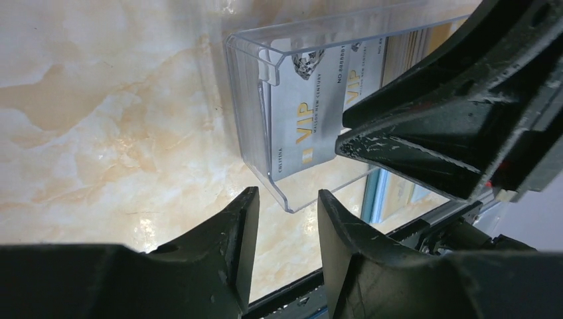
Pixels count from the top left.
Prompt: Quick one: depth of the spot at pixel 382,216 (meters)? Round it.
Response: Close to 0.35 meters.

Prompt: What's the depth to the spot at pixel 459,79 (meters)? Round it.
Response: 0.13 meters from the camera.

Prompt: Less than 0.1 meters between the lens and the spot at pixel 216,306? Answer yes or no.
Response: yes

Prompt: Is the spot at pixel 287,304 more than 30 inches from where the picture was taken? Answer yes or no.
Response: no

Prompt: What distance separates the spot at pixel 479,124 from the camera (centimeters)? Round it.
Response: Close to 14 centimeters.

